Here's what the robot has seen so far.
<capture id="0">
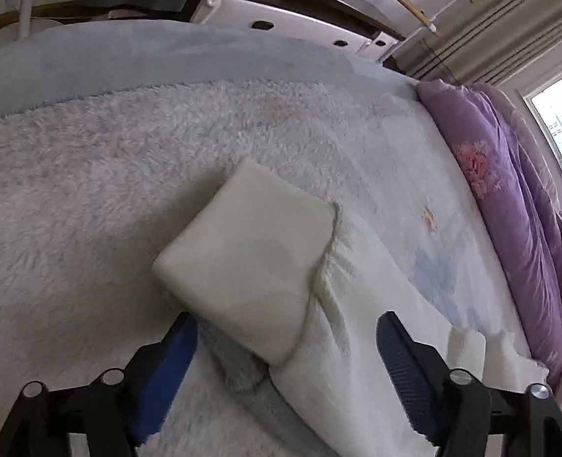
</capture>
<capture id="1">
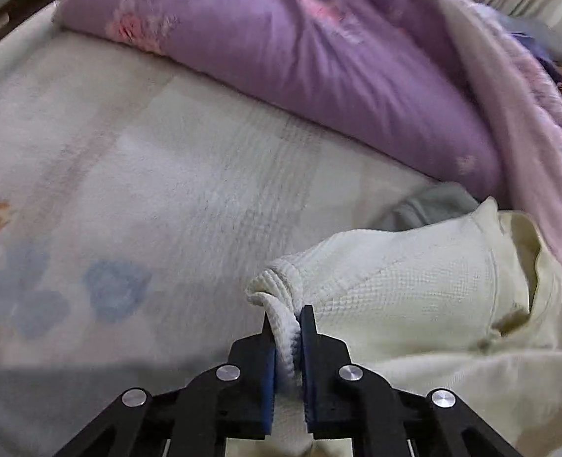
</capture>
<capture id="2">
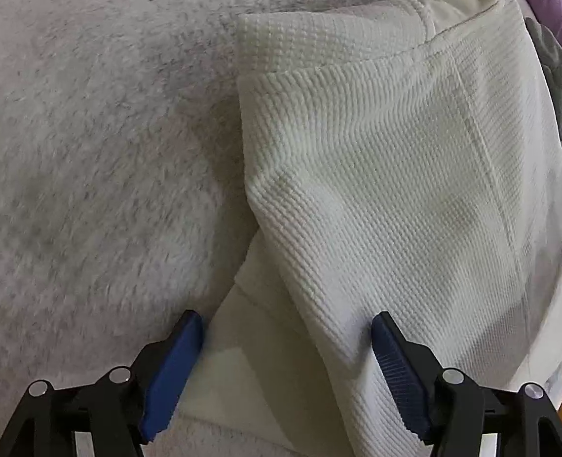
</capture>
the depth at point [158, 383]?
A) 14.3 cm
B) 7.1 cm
B
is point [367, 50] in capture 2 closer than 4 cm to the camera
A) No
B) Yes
A
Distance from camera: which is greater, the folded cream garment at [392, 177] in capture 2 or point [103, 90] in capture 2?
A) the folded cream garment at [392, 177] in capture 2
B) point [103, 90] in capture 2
A
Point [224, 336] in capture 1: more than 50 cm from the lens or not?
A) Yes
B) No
B
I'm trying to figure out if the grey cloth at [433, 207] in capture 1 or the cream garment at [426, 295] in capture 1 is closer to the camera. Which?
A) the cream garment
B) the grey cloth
A
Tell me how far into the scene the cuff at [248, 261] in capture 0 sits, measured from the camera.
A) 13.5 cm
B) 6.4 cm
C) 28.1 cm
A
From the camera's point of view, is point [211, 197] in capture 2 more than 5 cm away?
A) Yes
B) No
A
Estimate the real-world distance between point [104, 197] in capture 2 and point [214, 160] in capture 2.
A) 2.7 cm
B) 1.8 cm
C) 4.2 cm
C
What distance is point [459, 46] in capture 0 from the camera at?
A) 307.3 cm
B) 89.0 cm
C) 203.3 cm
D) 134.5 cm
C
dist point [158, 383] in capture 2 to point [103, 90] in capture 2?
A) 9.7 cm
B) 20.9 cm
A
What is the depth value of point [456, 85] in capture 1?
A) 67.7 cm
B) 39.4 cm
B
